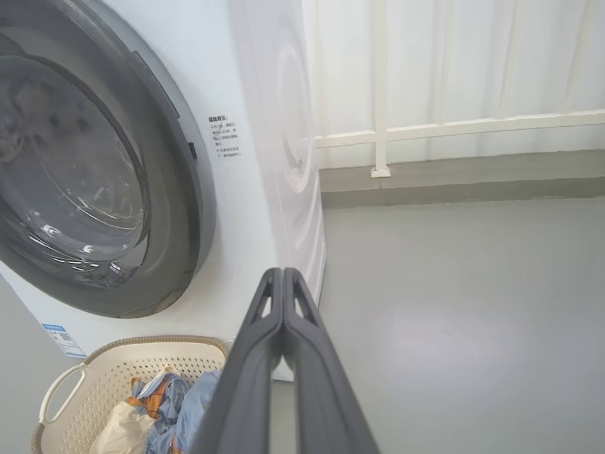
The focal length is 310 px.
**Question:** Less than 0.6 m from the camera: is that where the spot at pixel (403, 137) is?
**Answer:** no

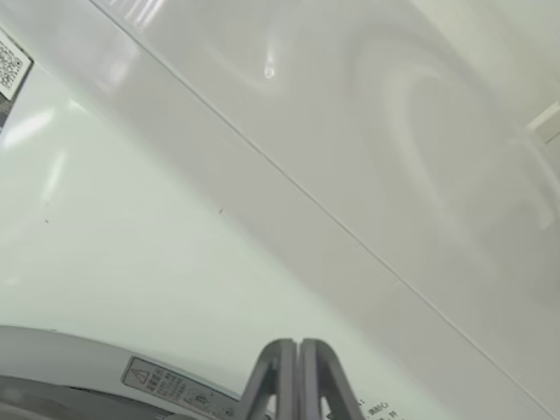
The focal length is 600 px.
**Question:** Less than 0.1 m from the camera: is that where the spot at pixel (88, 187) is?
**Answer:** no

